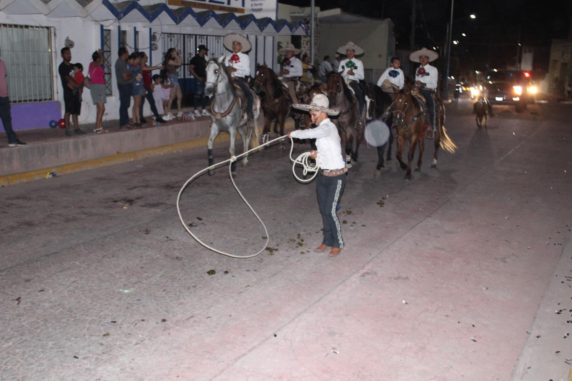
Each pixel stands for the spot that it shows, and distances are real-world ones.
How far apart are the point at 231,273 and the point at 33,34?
10588mm

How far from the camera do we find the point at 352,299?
227 inches

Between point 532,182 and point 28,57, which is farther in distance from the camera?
point 28,57

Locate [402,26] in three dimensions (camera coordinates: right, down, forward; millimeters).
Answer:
(11664, -16394, 55594)

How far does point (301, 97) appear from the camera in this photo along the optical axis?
16.2 metres

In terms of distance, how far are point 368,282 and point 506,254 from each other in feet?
7.26

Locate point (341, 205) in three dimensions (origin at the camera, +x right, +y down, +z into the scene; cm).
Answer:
(95, 26, 947)

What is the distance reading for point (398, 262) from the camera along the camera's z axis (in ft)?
22.5

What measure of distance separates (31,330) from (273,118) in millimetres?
10616

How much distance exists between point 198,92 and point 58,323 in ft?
45.0

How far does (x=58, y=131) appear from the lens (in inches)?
541

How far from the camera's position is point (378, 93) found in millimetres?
12633

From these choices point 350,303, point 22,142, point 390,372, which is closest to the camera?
point 390,372

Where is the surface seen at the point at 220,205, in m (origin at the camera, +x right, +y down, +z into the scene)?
(-1.10, 0.25, 9.28)

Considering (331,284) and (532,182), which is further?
(532,182)

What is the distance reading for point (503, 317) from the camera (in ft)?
17.8

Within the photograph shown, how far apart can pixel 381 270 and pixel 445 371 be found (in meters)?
2.18

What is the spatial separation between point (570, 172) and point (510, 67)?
5867 cm

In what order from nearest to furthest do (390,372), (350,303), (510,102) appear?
1. (390,372)
2. (350,303)
3. (510,102)

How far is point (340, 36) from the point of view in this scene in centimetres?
3422

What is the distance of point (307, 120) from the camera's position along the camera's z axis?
42.0ft

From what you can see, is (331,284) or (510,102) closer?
(331,284)

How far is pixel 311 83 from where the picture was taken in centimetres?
2150
